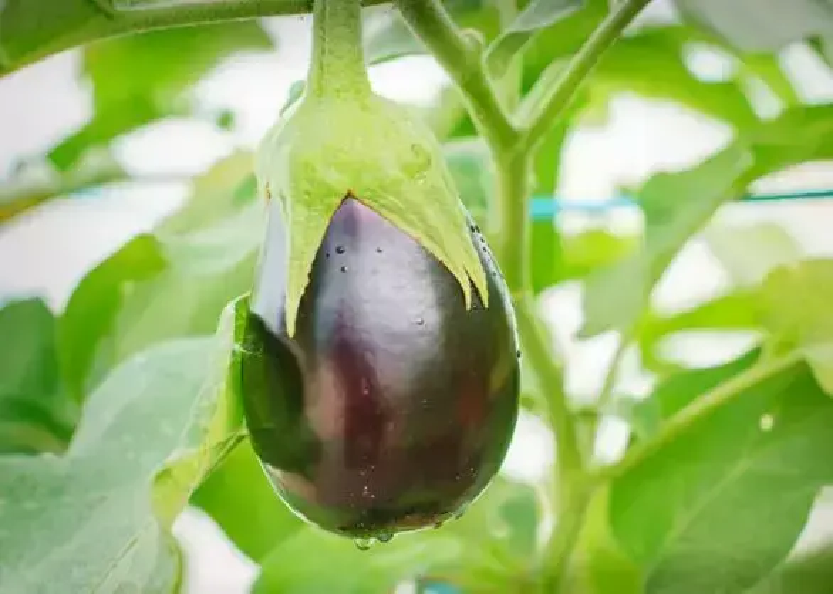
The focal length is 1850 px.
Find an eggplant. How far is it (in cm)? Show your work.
Pixel: (378, 380)
Endpoints: (344, 198), (407, 530)
Apparent size = sqrt((407 - 344)**2 + (530 - 198)**2) = 338 px
Physical size ~ 11.5 cm
Depth = focal length * physical size / apparent size = 1850 * 11.5 / 338 = 62.9 cm
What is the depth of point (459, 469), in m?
0.64
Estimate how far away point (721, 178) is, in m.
0.89
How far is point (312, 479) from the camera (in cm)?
64.0
